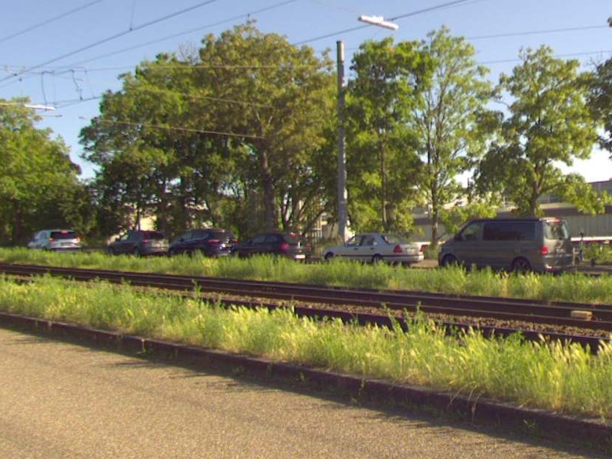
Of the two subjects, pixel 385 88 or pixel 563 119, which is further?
pixel 385 88

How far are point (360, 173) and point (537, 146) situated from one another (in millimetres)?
11923

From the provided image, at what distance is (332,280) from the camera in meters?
18.5

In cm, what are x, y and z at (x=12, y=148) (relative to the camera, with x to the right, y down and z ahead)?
(-2474, -684, 6780)

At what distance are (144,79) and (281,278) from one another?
34.4 meters

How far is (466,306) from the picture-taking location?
45.8ft

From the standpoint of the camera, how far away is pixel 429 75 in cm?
3671

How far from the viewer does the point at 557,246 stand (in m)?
22.0

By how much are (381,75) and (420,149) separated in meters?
4.64

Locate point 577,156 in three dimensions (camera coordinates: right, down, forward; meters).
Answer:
(11.57, -3.03, 29.94)

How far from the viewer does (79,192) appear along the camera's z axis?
6722 cm

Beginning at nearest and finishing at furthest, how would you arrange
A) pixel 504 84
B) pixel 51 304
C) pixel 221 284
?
pixel 51 304 → pixel 221 284 → pixel 504 84

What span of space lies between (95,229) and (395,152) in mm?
37287

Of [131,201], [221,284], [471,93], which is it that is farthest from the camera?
[131,201]

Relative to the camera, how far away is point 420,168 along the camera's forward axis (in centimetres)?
3650

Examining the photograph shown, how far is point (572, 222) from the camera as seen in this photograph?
192 feet

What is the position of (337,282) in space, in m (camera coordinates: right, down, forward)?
(0.81, 1.29, 18.40)

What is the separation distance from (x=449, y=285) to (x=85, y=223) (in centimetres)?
5603

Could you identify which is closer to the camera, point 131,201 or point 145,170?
point 145,170

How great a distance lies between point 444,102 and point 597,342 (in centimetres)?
3176

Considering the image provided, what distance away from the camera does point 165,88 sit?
51.1 meters

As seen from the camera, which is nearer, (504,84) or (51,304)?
(51,304)

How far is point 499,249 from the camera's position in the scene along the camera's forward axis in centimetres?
2318
